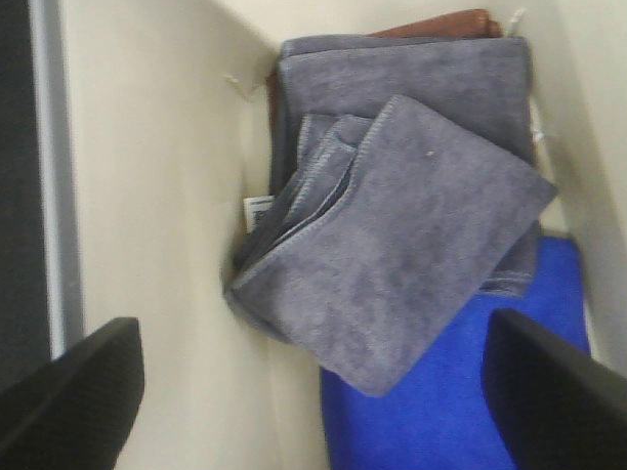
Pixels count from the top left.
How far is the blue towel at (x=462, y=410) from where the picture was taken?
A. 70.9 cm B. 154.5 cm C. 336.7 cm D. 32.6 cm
D. 32.6 cm
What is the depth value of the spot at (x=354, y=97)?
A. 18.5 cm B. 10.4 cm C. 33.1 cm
C. 33.1 cm
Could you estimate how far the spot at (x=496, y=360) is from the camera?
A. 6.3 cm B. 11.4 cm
B. 11.4 cm
